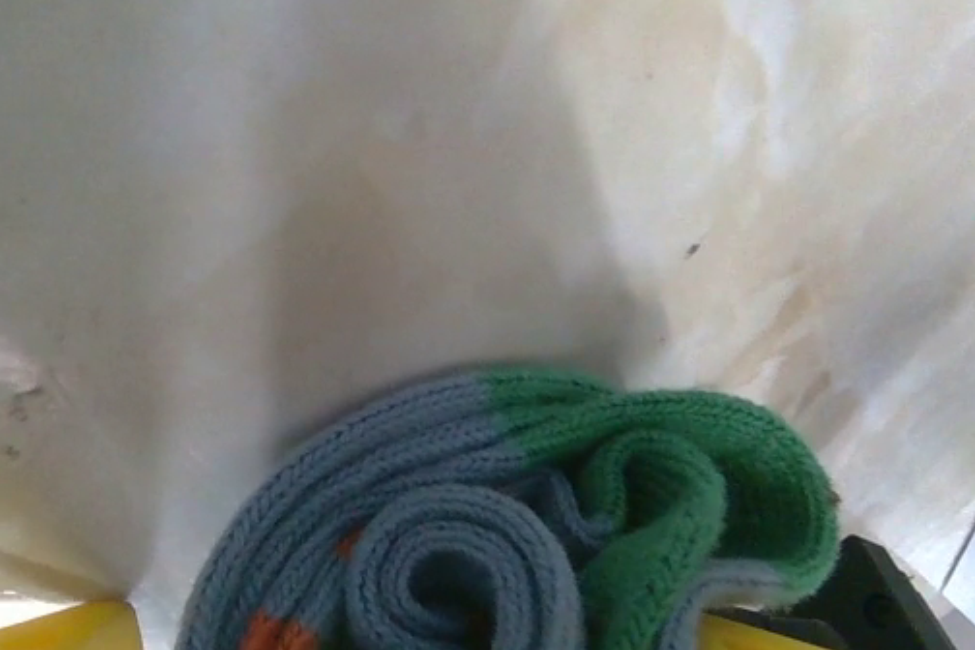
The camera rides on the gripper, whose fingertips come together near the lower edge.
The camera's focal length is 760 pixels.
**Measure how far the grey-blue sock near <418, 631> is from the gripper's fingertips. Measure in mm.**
Looks like 16 mm.

